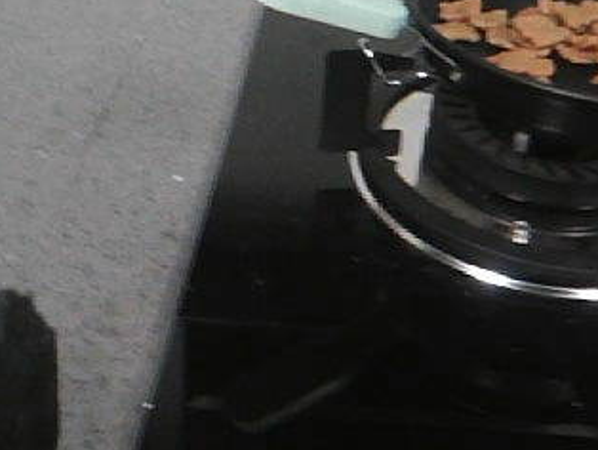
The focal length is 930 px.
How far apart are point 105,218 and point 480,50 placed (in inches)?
6.81

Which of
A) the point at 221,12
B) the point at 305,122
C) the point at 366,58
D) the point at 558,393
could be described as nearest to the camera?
the point at 558,393

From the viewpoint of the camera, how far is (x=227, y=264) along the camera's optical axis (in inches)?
14.67

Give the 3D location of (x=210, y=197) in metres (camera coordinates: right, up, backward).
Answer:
(-0.038, 0.012, -0.407)

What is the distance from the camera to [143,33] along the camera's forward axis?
0.522 m

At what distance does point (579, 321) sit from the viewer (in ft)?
1.164

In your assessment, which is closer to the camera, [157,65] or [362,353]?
[362,353]

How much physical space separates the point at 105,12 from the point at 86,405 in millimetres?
284

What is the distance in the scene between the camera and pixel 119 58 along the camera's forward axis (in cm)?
49.8

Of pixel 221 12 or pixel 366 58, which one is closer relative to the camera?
pixel 366 58

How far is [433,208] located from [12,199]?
0.174 meters

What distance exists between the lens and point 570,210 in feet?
1.234

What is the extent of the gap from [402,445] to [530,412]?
4.8 centimetres

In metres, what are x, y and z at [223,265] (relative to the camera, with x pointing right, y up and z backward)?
(-0.029, -0.016, -0.371)

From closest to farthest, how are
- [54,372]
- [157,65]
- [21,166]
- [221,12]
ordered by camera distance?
1. [54,372]
2. [21,166]
3. [157,65]
4. [221,12]

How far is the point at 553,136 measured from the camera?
13.25 inches

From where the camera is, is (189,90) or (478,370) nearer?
(478,370)

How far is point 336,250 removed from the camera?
38.1 centimetres

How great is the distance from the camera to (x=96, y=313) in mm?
353

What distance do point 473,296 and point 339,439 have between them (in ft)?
0.285

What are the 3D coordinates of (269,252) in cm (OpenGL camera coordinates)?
(-1.2, -1.1, -37.9)

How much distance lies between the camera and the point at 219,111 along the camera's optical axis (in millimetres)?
465

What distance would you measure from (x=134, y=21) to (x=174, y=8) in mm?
28
